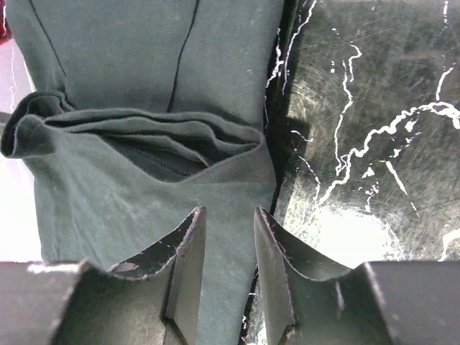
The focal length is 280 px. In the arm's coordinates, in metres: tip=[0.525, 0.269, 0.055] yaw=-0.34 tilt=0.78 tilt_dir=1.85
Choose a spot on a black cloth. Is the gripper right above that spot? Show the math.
Black cloth: at (138, 131)
Going straight down, the gripper lands at: (247, 200)
Offset right in the image: about -0.077 m
Offset up in the image: about 0.038 m
Image right, in the arm's axes = (cos(yaw), sin(yaw)) = (cos(-0.34), sin(-0.34)) = (0.943, -0.333)
Image up, in the arm's axes = (-sin(yaw), cos(yaw)) = (0.333, 0.943)
Move = offset right * image right + offset up * image up = -0.077 * (0.943, -0.333) + 0.038 * (0.333, 0.943) = (-0.060, 0.061) m
New position = tip + move = (0.525, 0.269) + (-0.060, 0.061) = (0.465, 0.330) m
Distance to move = sqrt((-0.060)^2 + 0.061^2) = 0.086 m
Lined up (within 0.02 m)? 0.086 >= 0.02, so no
